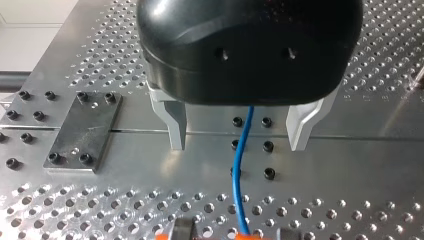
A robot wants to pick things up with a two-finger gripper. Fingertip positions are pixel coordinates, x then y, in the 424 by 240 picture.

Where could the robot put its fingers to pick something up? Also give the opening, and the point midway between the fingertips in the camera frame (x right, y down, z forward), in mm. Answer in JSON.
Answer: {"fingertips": [[222, 163], [254, 165]], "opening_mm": 30, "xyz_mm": [21, 32, 278]}

